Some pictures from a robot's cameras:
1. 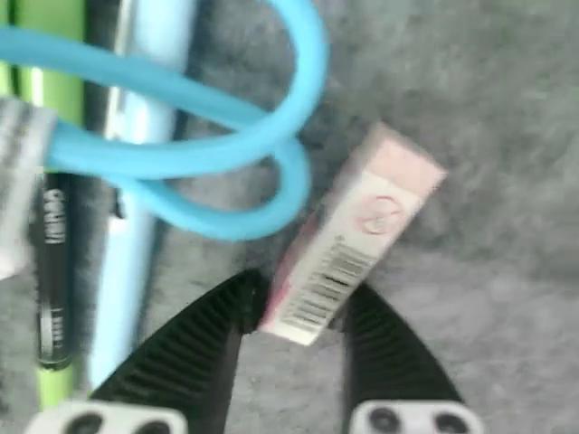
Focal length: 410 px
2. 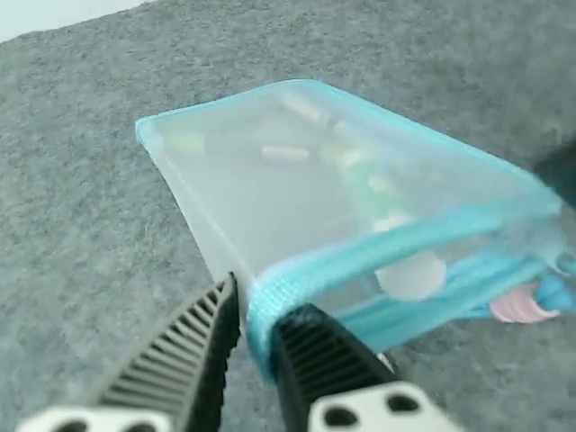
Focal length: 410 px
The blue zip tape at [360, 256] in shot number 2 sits 117 millimeters from the camera.
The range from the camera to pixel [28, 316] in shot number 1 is 124 millimeters.
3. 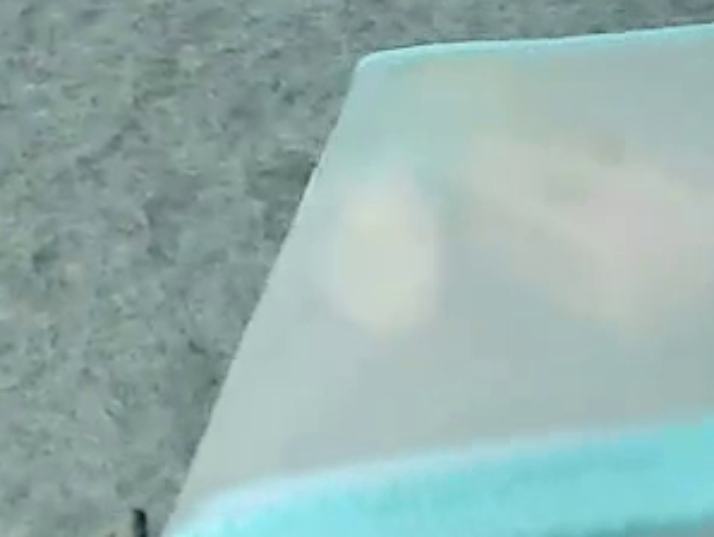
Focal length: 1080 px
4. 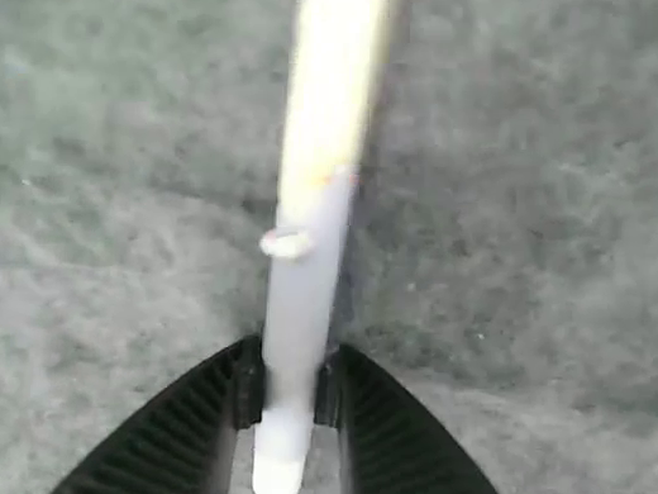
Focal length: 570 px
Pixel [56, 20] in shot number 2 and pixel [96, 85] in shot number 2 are 91 millimeters apart.
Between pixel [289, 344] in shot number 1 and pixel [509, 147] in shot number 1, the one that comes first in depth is pixel [509, 147] in shot number 1.
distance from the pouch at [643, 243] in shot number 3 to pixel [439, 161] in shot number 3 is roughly 47 millimeters
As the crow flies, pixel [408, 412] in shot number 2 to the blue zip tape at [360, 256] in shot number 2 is 48 millimeters.
